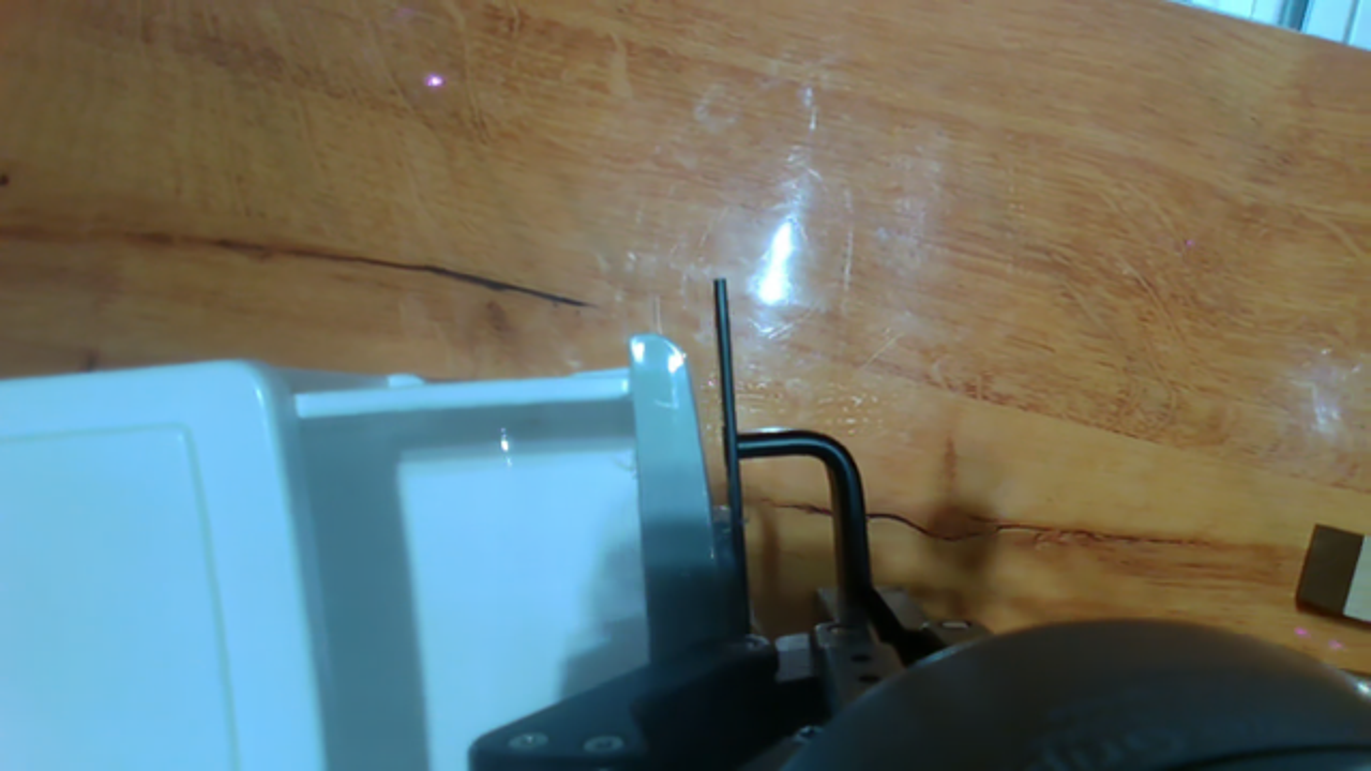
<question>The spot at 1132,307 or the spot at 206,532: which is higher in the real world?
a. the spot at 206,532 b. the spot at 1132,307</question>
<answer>a</answer>
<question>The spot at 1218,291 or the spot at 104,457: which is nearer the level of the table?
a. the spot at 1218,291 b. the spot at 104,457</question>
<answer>a</answer>
